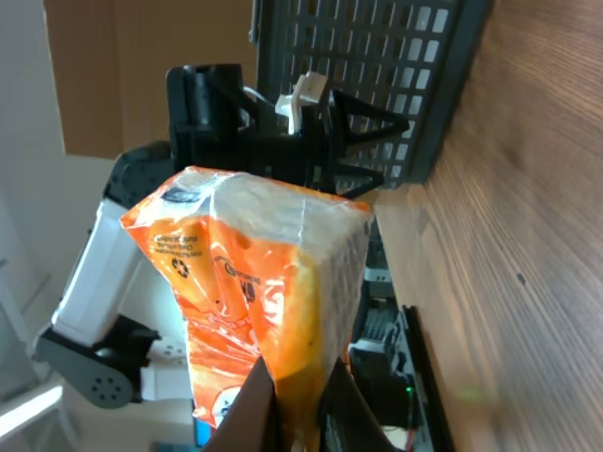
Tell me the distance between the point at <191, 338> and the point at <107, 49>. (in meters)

0.873 m

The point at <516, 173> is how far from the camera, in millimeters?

385 mm

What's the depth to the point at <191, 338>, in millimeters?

111 mm

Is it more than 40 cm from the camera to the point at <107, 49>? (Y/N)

Y

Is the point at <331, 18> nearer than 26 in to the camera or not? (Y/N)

Y

